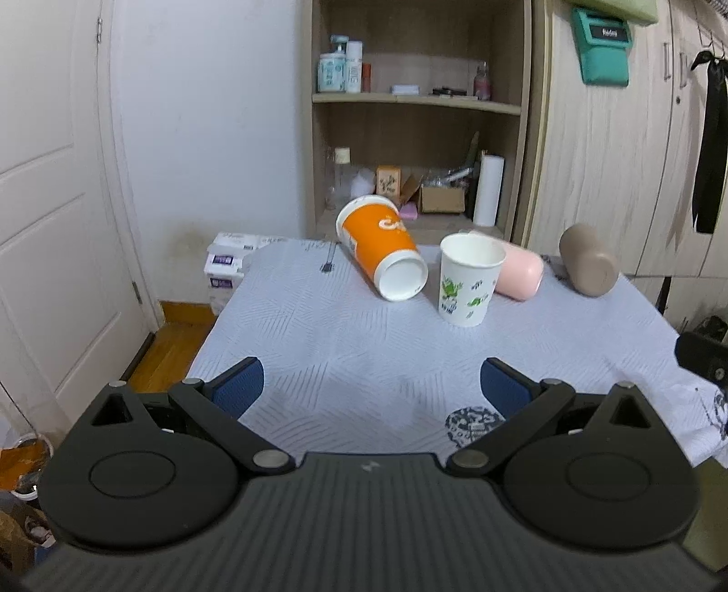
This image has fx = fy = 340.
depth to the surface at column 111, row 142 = 946 mm
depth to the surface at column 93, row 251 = 926 mm
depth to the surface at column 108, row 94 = 847 mm
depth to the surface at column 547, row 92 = 558 mm
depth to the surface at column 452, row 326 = 348 mm
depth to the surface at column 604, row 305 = 383 mm
